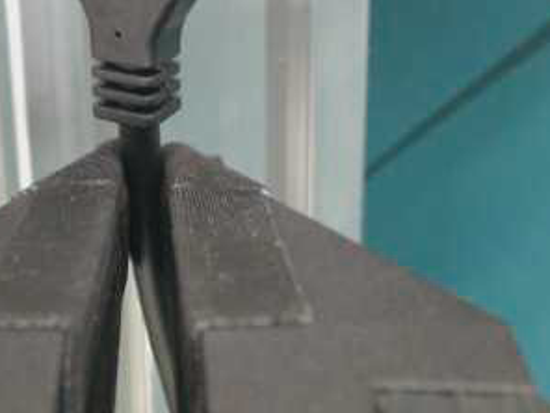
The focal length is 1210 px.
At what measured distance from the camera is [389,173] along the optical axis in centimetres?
25.1

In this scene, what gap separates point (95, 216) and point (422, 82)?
13.7cm

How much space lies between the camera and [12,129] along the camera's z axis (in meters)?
0.20

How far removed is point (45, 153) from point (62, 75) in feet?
0.05

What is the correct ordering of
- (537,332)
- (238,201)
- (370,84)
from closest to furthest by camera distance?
(238,201)
(370,84)
(537,332)

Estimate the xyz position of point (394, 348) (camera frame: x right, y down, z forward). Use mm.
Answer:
(8, 10, 84)

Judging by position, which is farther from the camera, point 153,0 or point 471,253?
point 471,253

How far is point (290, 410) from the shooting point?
0.254 ft

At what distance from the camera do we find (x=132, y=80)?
5.99 inches

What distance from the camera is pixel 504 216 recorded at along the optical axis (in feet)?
0.88

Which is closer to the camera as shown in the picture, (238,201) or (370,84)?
(238,201)

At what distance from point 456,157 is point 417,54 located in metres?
0.03

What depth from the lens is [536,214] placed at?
272 millimetres

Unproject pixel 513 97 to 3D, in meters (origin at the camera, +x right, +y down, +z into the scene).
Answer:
(0.050, -0.023, 0.258)

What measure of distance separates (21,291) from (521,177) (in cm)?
18.8

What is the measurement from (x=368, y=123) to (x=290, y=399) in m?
0.17

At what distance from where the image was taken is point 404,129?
0.25m

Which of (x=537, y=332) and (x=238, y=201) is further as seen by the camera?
(x=537, y=332)

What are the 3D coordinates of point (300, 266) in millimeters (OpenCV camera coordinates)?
(2, 5, 102)

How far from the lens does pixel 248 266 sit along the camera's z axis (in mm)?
102

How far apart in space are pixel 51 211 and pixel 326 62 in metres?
0.10

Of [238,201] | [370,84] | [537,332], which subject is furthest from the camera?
[537,332]

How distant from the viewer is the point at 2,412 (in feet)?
0.24
